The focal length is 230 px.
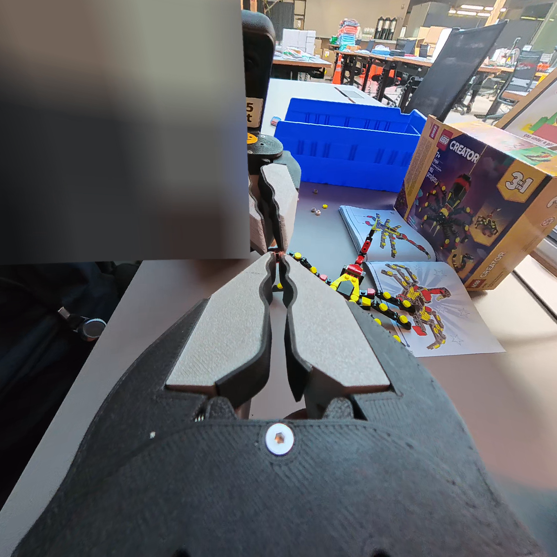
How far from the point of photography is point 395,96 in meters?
4.133

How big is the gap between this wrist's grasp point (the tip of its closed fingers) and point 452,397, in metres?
0.192

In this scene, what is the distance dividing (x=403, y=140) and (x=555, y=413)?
390mm

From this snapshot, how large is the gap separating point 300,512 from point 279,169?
0.217m

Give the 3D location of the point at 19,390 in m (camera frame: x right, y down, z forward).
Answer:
(-0.254, 0.110, 0.228)

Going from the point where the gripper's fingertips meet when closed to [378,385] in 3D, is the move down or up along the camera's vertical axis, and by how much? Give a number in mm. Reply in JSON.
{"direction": "down", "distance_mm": 44}

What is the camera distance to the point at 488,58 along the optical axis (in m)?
3.926

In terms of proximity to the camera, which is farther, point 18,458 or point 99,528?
point 18,458

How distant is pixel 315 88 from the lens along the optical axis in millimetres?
1427

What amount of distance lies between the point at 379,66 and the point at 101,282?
216.41 inches

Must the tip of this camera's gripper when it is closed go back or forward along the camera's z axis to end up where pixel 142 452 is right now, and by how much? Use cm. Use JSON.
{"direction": "back", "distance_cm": 10.5}

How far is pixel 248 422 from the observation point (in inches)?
2.06

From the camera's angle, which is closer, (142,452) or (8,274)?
(142,452)

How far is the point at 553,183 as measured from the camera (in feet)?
0.612

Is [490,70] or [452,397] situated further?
[490,70]

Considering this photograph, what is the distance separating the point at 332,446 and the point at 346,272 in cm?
23.6

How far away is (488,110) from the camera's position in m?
3.664

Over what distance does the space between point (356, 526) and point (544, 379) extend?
293 mm

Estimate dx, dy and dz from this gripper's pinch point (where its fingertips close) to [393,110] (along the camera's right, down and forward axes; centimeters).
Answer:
(25.9, -36.2, 37.0)

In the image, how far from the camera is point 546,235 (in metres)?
0.246

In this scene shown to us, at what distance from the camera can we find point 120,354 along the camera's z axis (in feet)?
0.676

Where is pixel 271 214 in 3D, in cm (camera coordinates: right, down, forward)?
(-0.6, -5.0, 18.1)

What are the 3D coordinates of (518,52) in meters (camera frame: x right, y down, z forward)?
(3.853, -3.638, 3.755)

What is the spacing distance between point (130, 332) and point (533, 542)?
1.061ft

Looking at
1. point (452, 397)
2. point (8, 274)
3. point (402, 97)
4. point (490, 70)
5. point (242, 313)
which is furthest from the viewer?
point (490, 70)

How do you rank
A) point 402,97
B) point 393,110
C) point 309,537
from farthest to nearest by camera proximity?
1. point 402,97
2. point 393,110
3. point 309,537

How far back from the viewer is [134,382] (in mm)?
65
